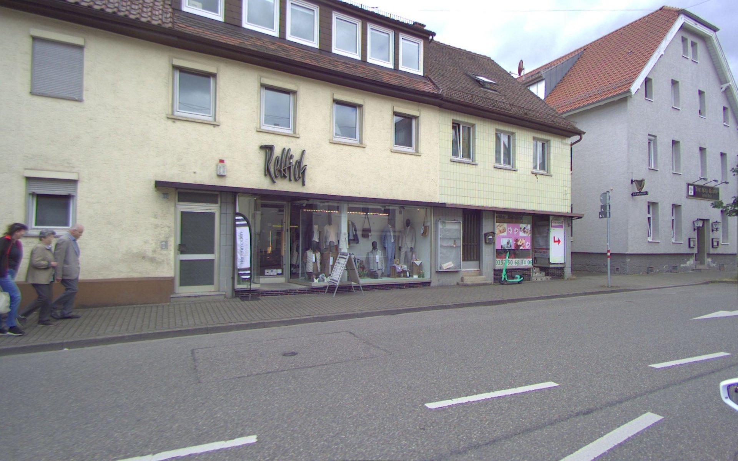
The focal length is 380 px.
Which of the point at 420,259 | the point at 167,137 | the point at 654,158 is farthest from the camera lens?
the point at 654,158

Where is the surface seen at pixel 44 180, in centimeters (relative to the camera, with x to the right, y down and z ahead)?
(-663, -103, 767)

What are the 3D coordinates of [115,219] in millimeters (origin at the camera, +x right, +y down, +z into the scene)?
(-5552, -282, 8180)

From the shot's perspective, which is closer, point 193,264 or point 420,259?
point 193,264

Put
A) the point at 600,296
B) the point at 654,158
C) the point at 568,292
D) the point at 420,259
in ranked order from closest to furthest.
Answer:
the point at 600,296, the point at 568,292, the point at 420,259, the point at 654,158

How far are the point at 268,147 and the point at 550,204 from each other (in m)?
11.3

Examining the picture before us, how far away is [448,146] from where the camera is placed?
41.5 ft

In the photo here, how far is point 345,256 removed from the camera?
34.1ft

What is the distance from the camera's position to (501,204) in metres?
13.2

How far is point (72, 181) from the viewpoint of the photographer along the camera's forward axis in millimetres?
7850

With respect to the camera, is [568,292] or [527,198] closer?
[568,292]

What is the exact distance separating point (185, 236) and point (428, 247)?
700 cm

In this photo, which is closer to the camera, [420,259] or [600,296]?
[600,296]

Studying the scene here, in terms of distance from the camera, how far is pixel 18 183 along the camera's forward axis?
7.42 m

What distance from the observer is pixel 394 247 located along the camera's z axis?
43.5 ft

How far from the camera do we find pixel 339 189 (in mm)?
10214

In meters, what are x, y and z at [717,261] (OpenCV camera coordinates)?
(19.83, 1.55, 21.73)

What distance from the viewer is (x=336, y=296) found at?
9.23 m

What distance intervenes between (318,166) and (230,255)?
325cm

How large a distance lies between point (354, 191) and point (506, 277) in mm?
6644

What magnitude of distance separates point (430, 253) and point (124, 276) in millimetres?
8335

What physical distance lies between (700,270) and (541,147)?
1013 cm

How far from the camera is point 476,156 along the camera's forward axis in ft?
43.6
